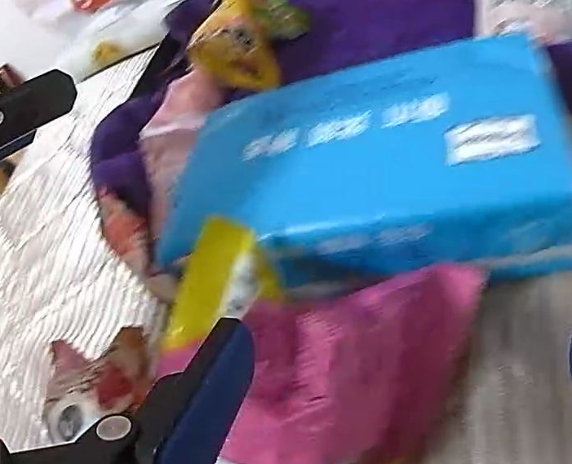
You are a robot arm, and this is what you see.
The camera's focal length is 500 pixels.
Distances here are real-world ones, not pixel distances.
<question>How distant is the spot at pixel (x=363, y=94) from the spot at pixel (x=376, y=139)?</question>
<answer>0.03m</answer>
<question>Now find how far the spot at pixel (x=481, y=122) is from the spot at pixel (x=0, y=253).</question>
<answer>0.42m</answer>
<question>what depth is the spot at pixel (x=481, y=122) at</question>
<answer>0.15m</answer>
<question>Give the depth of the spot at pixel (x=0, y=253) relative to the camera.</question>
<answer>0.41m</answer>
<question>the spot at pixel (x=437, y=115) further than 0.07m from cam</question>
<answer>Yes</answer>
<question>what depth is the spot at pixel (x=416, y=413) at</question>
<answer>0.15m</answer>
